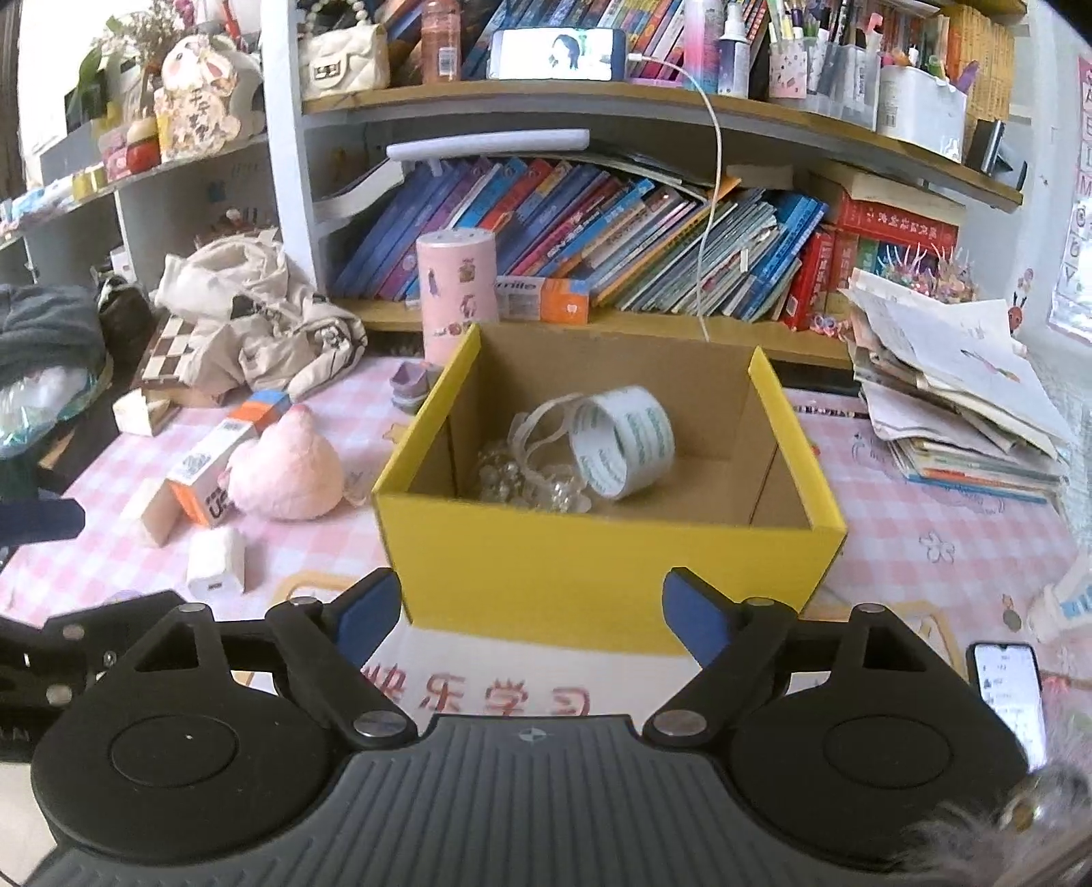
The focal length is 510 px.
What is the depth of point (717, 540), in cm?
22.6
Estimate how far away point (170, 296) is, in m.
0.47
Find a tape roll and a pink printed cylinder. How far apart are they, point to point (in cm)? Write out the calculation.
Tape roll: pixel (631, 457), depth ≈ 35.6 cm
Pink printed cylinder: pixel (456, 263), depth ≈ 46.5 cm
Gap across the image ≈ 23.5 cm
Depth gap = 46.5 − 35.6 = 10.9 cm
Total distance = √(gap across the image² + depth gap²) = √(23.5² + 10.9²) = 25.9 cm
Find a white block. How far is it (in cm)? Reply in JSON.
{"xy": [218, 553], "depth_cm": 32.1}
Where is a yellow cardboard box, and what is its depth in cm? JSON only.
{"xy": [744, 510], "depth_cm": 37.7}
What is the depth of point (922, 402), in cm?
41.5
